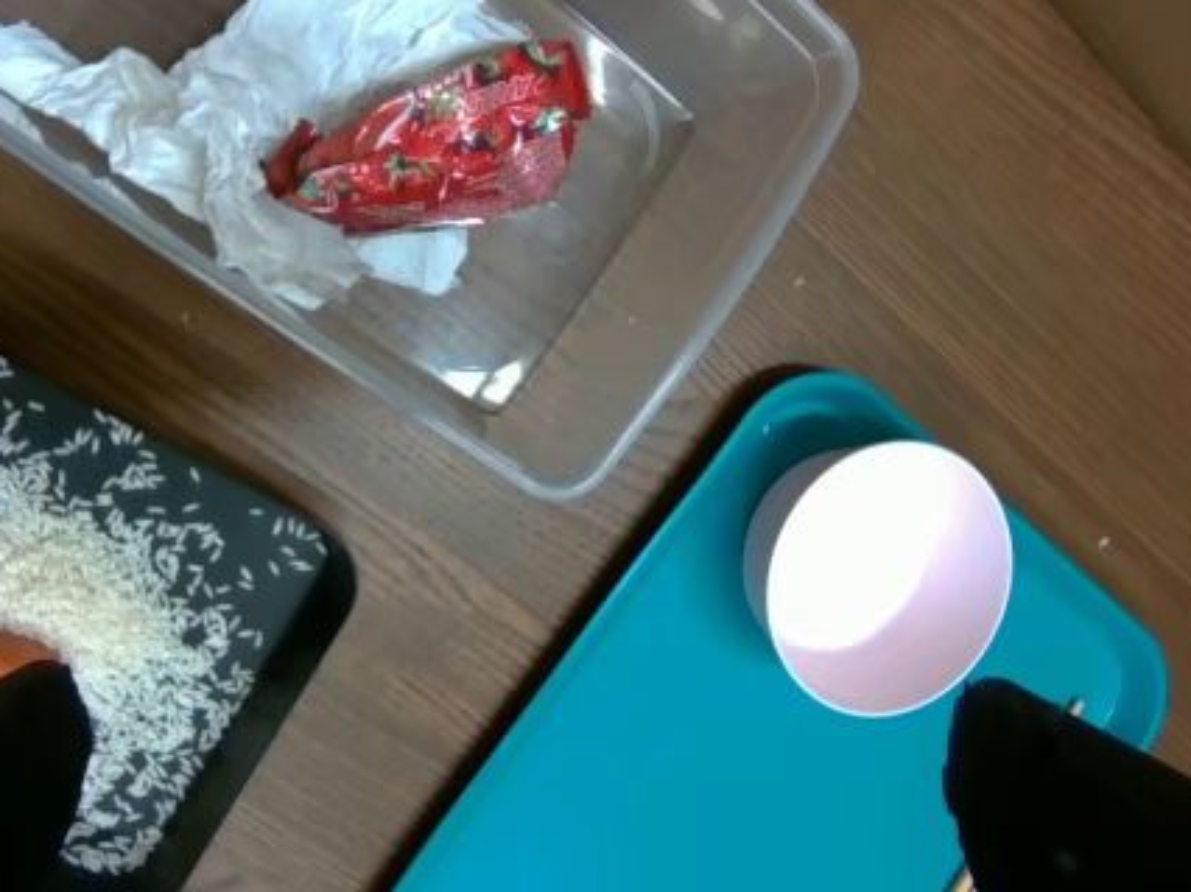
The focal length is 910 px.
Give the true size of the red wrapper at 451,155 along its longest axis. Give it in cm. 11.3
For my lab report, what is the width of the red wrapper at 451,155? Give it in cm. 4.7
With the gripper opened to 20 cm, will the white bowl at 882,546 fit between the fingers? (Y/N) Y
Tell me the distance from the camera to the white bowl at 882,546. Give it in cm. 41.9
Give the depth of the teal serving tray at 675,778 relative to the camera. Give it in cm. 42.5
what is distance of the red wrapper at 451,155 to the camera
Give it in cm. 31.0
If you measured straight from the red wrapper at 451,155 to the white bowl at 882,546 with a ruler, what would you get? Give it in cm. 26.7
